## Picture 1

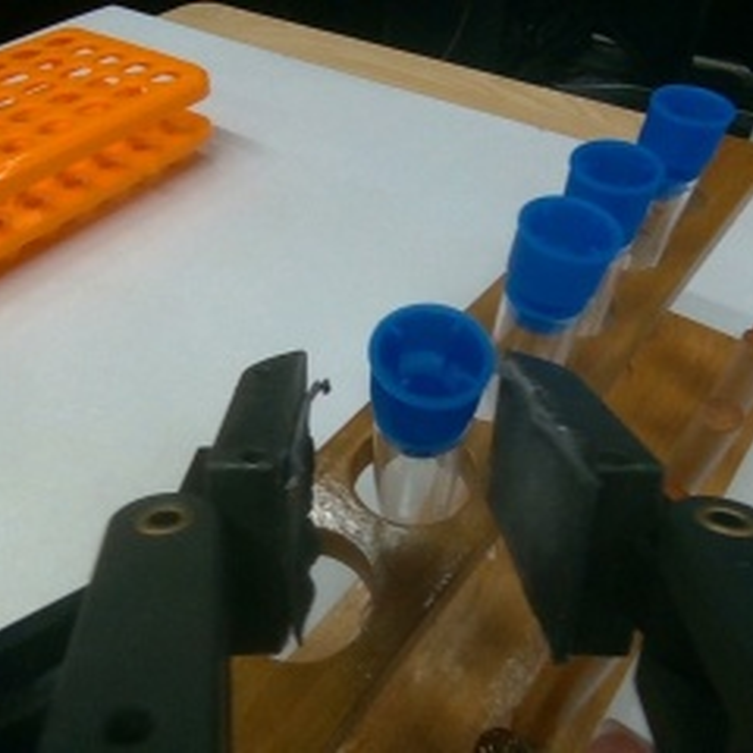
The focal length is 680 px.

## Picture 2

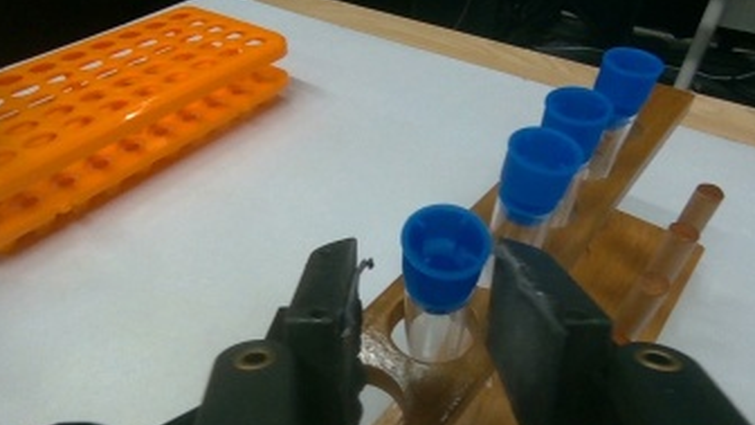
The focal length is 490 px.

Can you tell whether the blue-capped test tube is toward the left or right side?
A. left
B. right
B
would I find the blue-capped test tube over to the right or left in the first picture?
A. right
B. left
A
